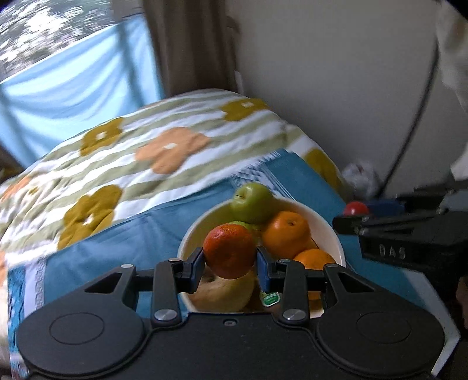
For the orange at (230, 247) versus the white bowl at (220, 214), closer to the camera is the orange.
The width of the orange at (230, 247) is 3.3 cm.
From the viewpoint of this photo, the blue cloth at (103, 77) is 105.7 cm away.
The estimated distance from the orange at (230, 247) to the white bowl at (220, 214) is 16.6 cm.
